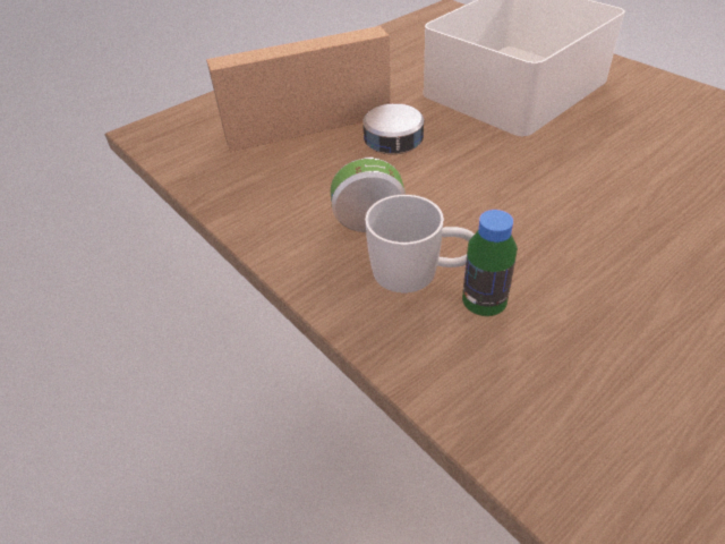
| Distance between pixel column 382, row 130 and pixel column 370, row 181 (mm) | 176 |
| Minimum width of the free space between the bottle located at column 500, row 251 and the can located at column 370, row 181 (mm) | 115 |
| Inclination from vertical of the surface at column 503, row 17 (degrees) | 0 |
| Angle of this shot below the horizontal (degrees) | 44 |
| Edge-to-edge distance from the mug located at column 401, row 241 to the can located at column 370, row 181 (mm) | 27 |
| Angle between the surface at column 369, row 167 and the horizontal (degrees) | 6 |
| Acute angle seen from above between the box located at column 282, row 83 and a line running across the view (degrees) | 20 |
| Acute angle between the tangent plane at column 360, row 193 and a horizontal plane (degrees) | 90 |
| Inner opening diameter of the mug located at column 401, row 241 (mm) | 74 |
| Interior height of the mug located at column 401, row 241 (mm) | 68 |
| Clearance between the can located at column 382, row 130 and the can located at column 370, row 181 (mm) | 124 |
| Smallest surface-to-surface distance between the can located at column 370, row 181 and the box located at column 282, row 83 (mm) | 201 |
